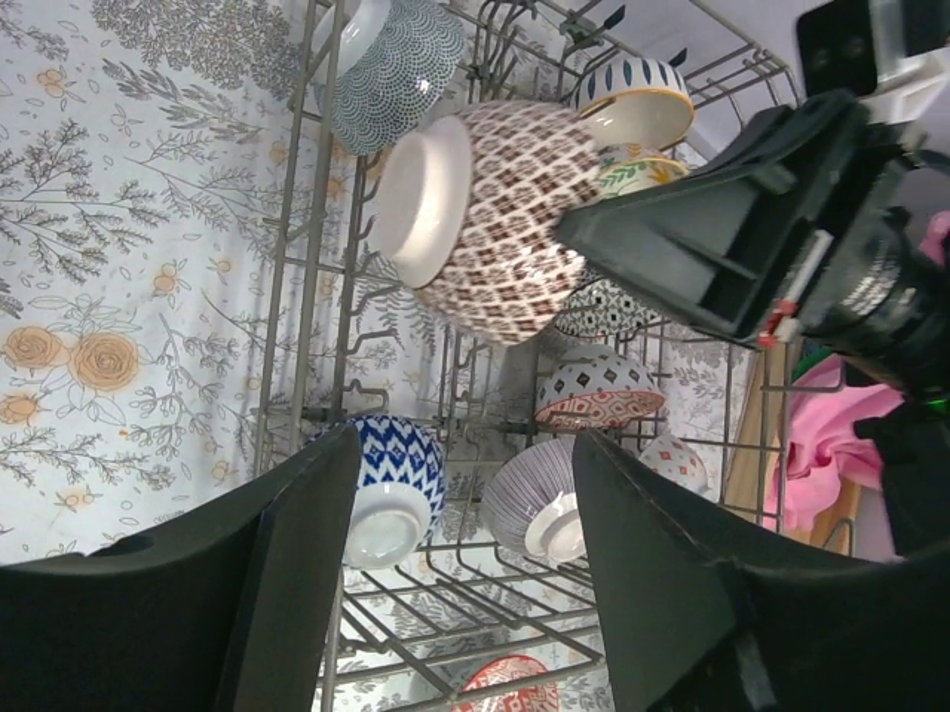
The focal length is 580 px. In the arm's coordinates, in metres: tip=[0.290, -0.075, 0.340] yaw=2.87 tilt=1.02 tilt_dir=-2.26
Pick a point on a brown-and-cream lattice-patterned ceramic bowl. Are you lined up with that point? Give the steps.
Brown-and-cream lattice-patterned ceramic bowl: at (477, 189)
Going straight down, the gripper lands at: (228, 397)
Offset right in the image: about 0.039 m
Offset up in the image: about 0.086 m
Image right, in the arm's axes = (cos(yaw), sin(yaw)) = (cos(2.87), sin(2.87)) = (-0.963, 0.268)
Image up, in the arm's axes = (-sin(yaw), cos(yaw)) = (-0.268, -0.963)
Move = offset right * image right + offset up * image up = 0.039 * (-0.963, 0.268) + 0.086 * (-0.268, -0.963) = (-0.061, -0.072) m
New position = tip + move = (0.290, -0.075) + (-0.061, -0.072) = (0.229, -0.147) m
Distance to move = sqrt((-0.061)^2 + (-0.072)^2) = 0.094 m
Lined up (within 0.02 m)? 0.094 >= 0.02, so no
